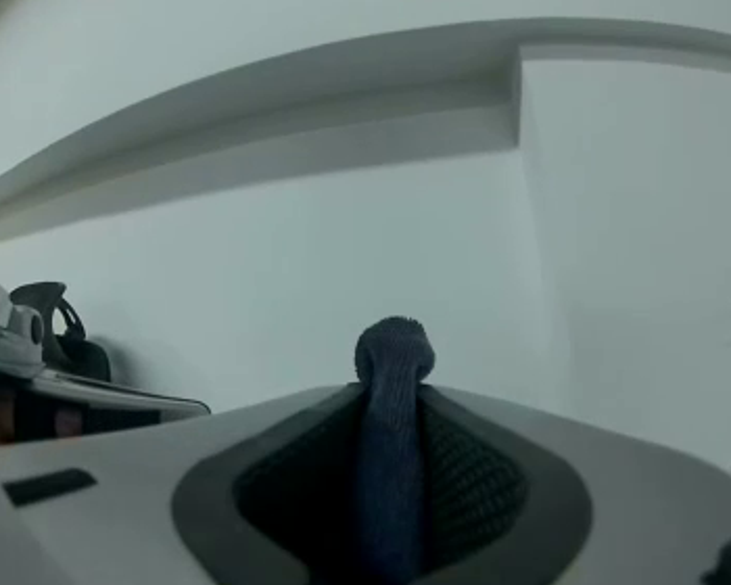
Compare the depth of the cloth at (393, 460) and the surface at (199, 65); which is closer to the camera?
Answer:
The cloth at (393, 460).
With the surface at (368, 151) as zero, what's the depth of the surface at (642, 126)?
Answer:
-8.2 inches.
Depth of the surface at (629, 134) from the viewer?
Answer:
14.1 inches.
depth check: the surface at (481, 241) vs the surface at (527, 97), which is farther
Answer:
The surface at (481, 241).
